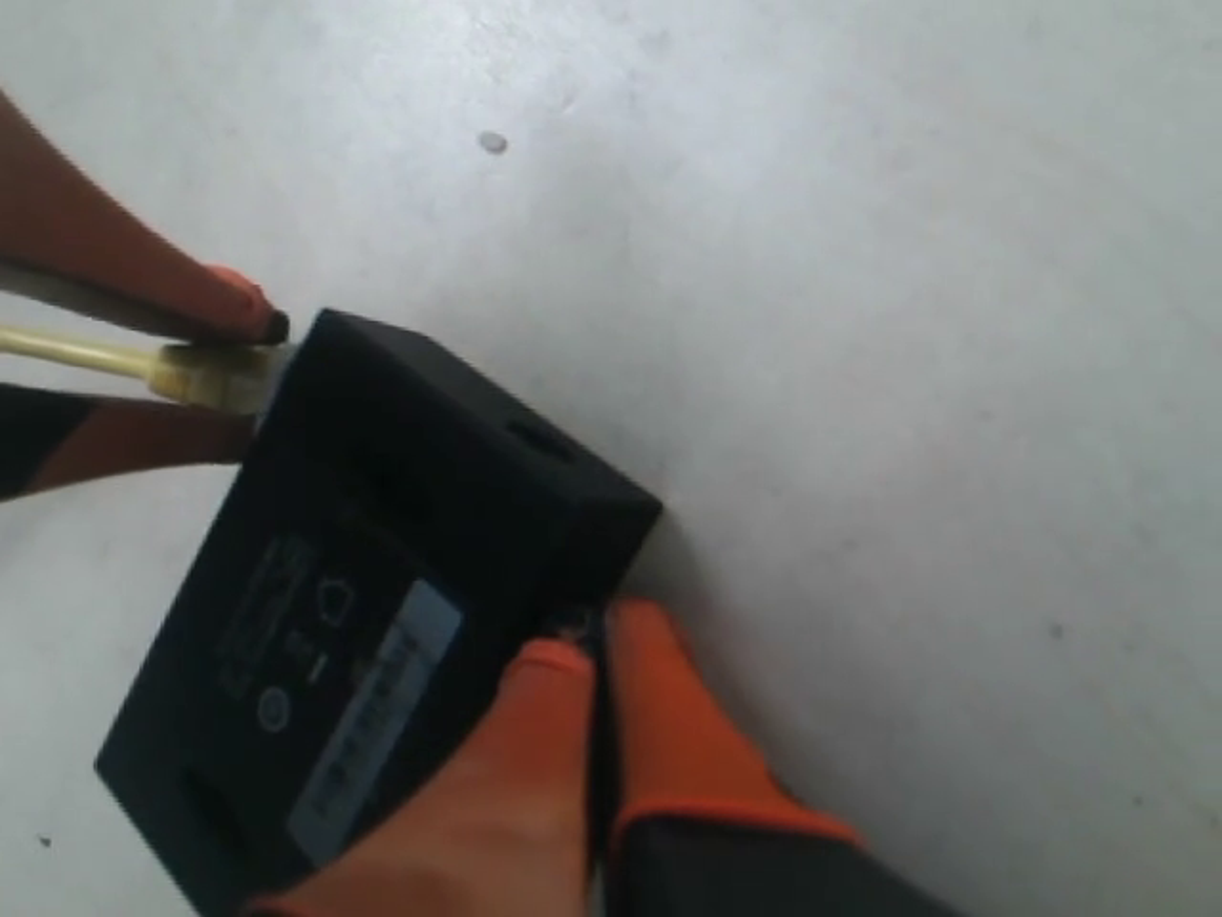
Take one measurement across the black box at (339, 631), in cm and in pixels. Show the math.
Physical span: about 8.1 cm
Opposite edges: (171, 872), (507, 394)
Span in pixels = sqrt((507 - 171)^2 + (872 - 394)^2) = 584 px
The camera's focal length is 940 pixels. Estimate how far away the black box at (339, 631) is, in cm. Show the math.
Distance = focal length * physical span / span in pixels = 940 * 8.1 / 584 = 13.0 cm
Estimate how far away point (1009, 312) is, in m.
0.11
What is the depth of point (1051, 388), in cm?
10.9
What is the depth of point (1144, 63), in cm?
10.9
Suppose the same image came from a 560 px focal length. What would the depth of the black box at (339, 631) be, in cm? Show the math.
Distance = focal length * physical span / span in pixels = 560 * 8.1 / 584 = 7.8 cm
